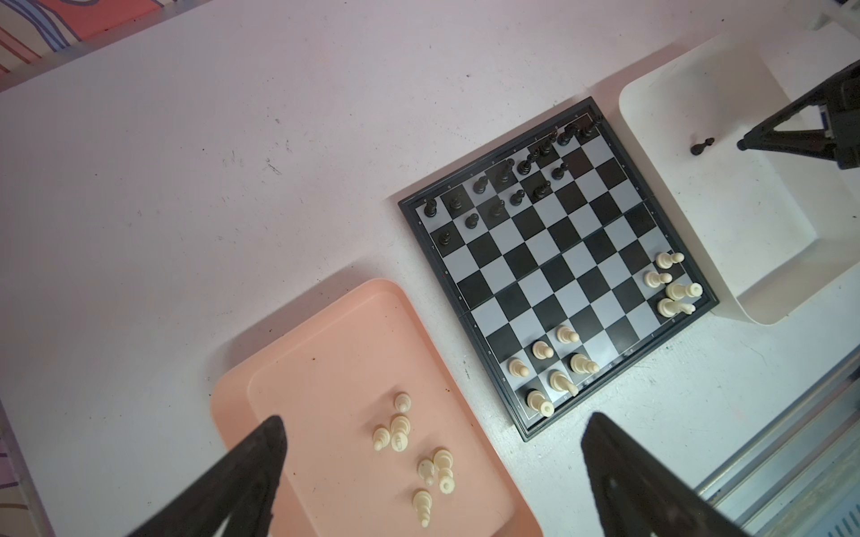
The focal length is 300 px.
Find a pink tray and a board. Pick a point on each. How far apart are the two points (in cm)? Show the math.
Pink tray: pixel (327, 377), depth ≈ 29.5 cm
Board: pixel (551, 263), depth ≈ 30.8 cm
Offset in the image plane ≈ 24.8 cm
Depth offset = 30.8 - 29.5 = 1.3 cm
Total distance = √(offset in the image plane² + depth offset²) = √(24.8² + 1.3²) = 24.8 cm
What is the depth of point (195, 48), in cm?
34.0
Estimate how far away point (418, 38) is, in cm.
36.0
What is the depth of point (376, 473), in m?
0.285
